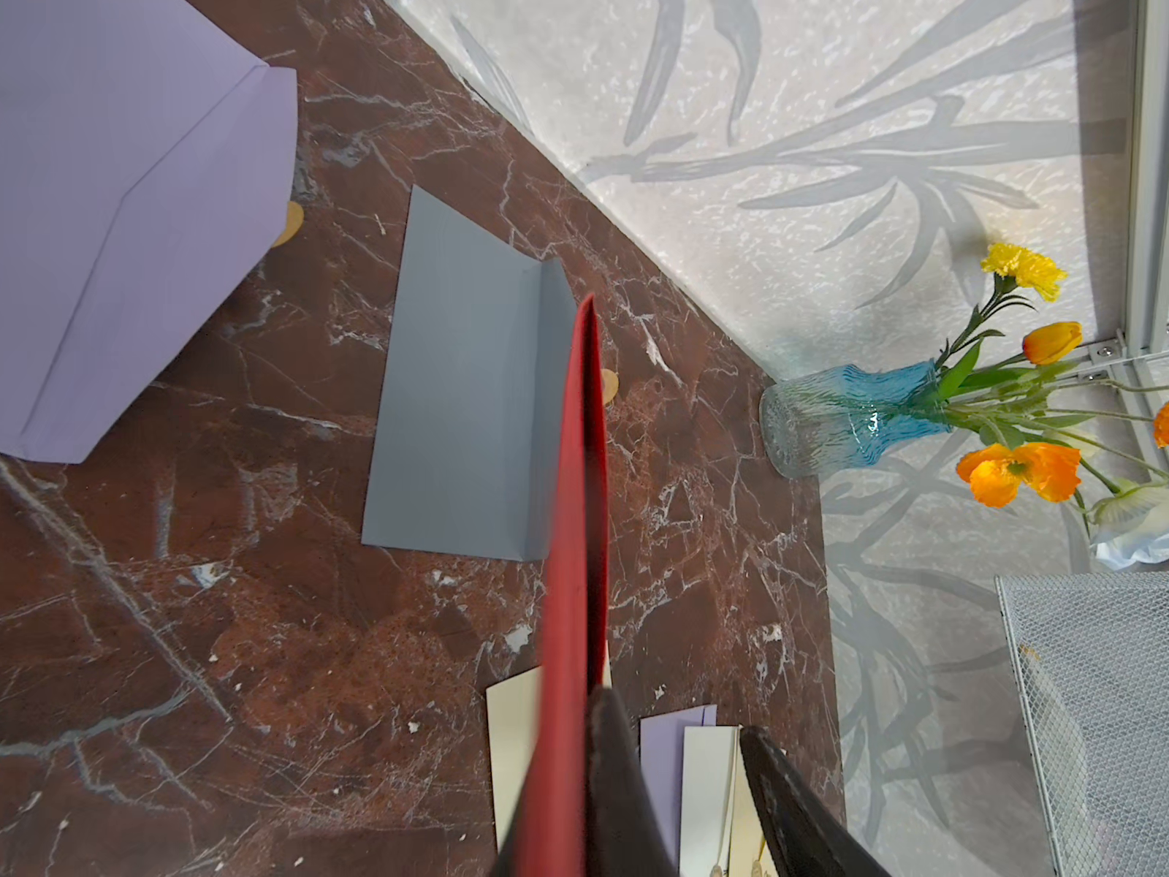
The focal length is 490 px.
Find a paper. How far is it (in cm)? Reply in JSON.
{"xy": [483, 305], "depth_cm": 35.0}
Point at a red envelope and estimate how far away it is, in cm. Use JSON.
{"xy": [551, 832], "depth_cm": 6.2}
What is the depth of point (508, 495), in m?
0.33
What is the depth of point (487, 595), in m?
0.31
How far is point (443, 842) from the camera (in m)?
0.26
